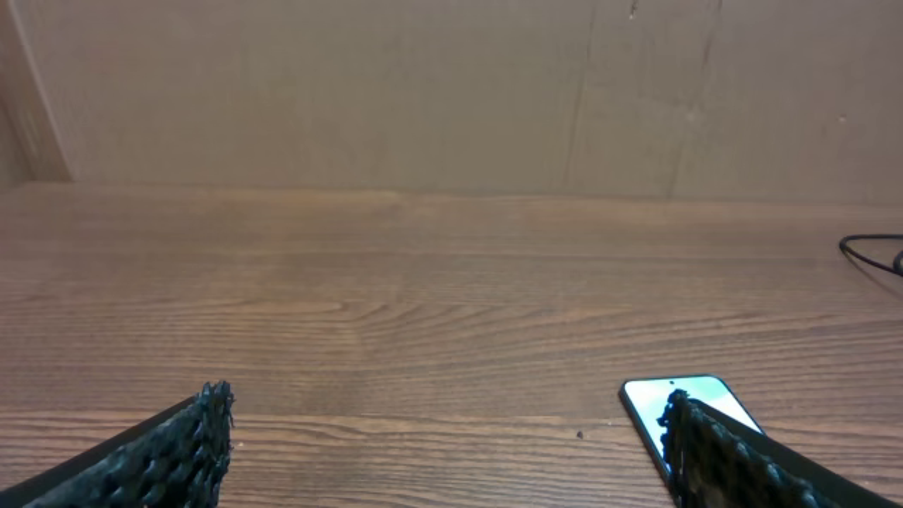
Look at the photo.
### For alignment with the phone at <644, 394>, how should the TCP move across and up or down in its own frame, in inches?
right: 5.2 inches, down: 5.9 inches

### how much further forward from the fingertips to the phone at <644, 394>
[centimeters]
16.8 centimeters

